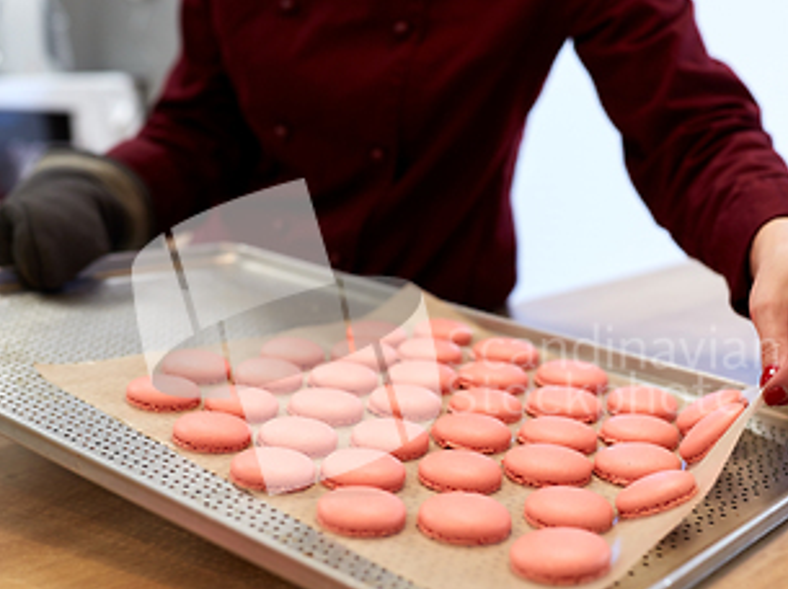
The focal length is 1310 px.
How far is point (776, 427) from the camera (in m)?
0.690
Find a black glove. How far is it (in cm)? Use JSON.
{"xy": [63, 220], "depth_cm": 85.0}
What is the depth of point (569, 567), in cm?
53.3
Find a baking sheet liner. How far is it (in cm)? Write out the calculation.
Location: (414, 548)
Endpoints: (37, 368), (636, 559)
Apparent size = sqrt((636 - 37)^2 + (559 - 368)^2) = 629 px
Real size: about 26.2 cm
Distance from the camera = focal length * real size / apparent size = 1310 * 26.2 / 629 = 54.6 cm
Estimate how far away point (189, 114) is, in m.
1.047
